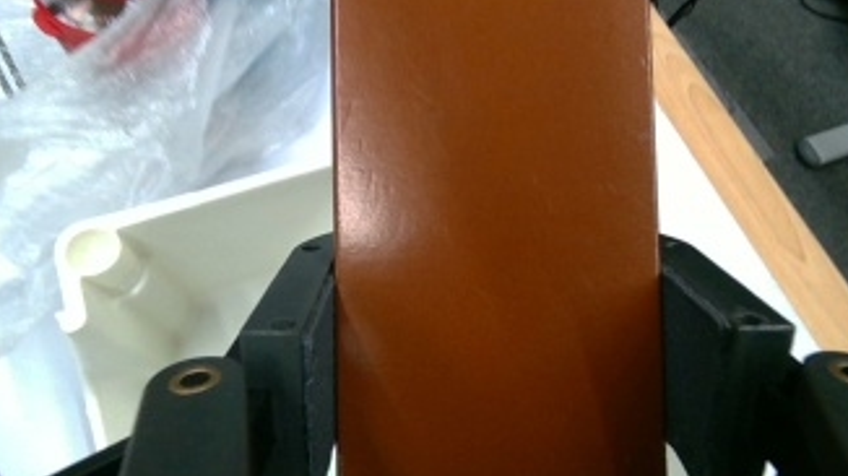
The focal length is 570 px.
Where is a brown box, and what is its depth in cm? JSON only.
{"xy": [487, 183], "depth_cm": 8.2}
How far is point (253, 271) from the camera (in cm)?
25.8
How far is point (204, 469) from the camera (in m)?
0.052
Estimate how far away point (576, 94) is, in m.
0.082
